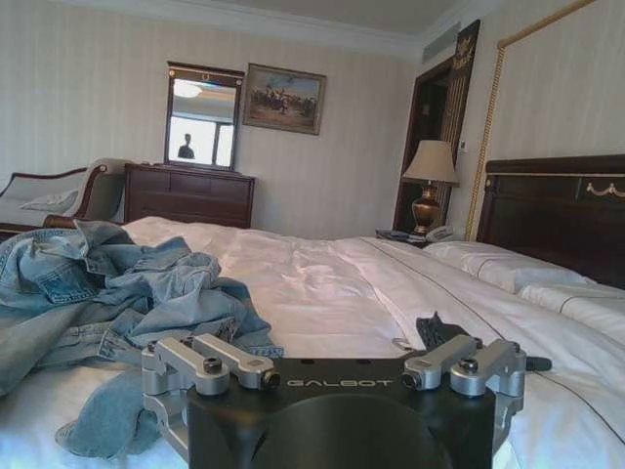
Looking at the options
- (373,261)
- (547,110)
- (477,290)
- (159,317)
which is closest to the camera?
(159,317)

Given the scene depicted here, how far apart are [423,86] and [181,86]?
2.466 m

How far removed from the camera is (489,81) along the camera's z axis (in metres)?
2.670

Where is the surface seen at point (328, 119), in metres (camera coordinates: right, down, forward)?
(0.220, -1.240, 4.049)

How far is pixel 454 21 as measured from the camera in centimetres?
330.4

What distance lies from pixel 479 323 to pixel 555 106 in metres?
1.704

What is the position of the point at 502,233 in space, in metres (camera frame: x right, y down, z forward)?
(1.170, -0.021, 2.285)

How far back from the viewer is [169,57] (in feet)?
12.304

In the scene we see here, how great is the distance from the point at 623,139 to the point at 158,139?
3689mm

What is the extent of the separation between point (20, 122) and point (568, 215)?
458.0cm

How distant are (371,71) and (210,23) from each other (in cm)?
169.7

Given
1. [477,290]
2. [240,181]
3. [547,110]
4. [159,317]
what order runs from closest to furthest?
[159,317] → [477,290] → [547,110] → [240,181]

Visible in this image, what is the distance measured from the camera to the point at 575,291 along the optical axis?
4.288ft

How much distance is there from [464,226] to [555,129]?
37.39 inches

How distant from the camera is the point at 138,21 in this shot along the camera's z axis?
3.663 meters

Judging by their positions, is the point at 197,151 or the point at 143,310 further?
the point at 197,151

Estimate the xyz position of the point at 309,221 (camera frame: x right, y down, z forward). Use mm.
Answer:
(13, -168, 4206)

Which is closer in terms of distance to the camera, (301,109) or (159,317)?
(159,317)

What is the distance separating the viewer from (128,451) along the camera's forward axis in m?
0.475

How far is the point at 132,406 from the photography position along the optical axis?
1.466ft

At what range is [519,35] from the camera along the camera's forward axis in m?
2.387

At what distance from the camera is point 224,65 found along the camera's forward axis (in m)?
3.828

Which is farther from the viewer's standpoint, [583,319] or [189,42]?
[189,42]
